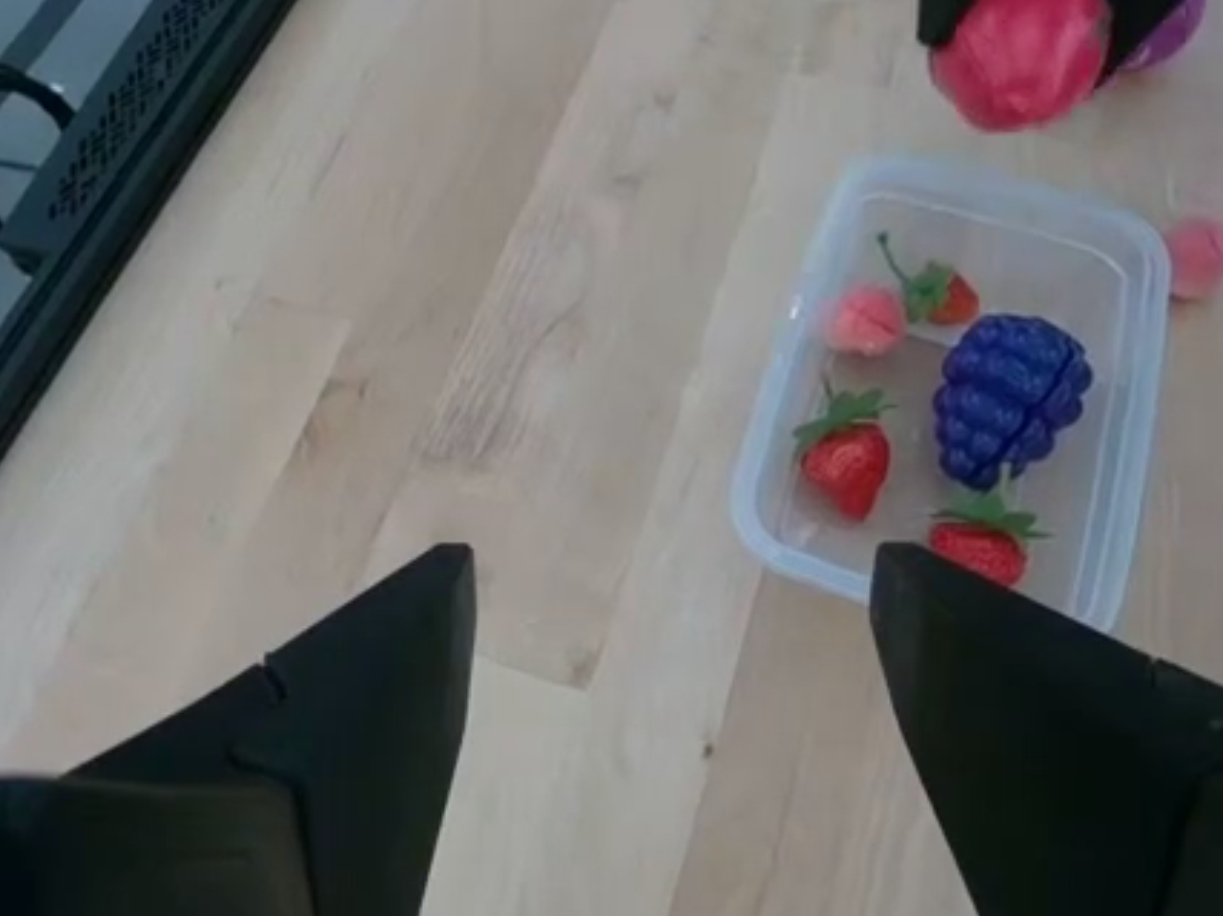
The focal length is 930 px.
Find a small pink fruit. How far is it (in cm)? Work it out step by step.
Pixel: (1204, 248)
Opposite edges: (1197, 215), (1209, 295)
Apparent size = √((1209 - 1197)² + (295 - 215)²) = 81 px
Physical size ≈ 3.2 cm
Depth = focal length × physical size / apparent size = 930 × 3.2 / 81 = 36.7 cm
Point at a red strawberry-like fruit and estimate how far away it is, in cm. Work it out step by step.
Pixel: (848, 452)
Opposite edges: (824, 493), (865, 392)
Apparent size = √((865 - 824)² + (493 - 392)²) = 109 px
Physical size ≈ 4.0 cm
Depth = focal length × physical size / apparent size = 930 × 4.0 / 109 = 34.1 cm
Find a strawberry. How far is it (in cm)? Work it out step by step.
Pixel: (980, 535)
Opposite edges: (963, 501), (1018, 582)
Apparent size = √((1018 - 963)² + (582 - 501)²) = 98 px
Physical size ≈ 3.2 cm
Depth = focal length × physical size / apparent size = 930 × 3.2 / 98 = 30.4 cm
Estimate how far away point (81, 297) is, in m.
0.39
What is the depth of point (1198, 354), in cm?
36.9
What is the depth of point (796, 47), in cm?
45.0
